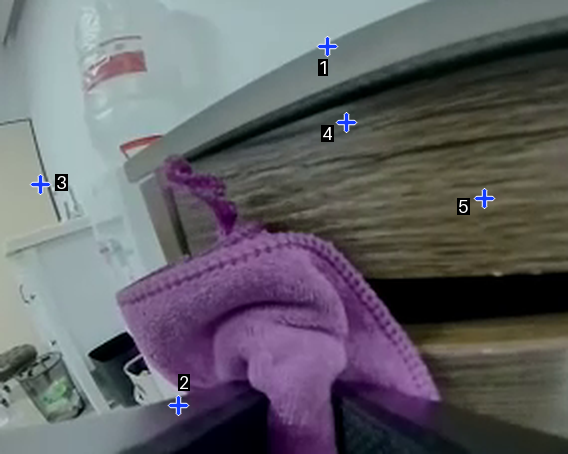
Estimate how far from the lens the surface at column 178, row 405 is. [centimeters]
7.8 centimetres
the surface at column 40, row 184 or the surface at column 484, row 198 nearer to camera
the surface at column 484, row 198
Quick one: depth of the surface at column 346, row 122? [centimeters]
7.7 centimetres
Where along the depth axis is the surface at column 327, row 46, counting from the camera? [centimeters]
7.0 centimetres
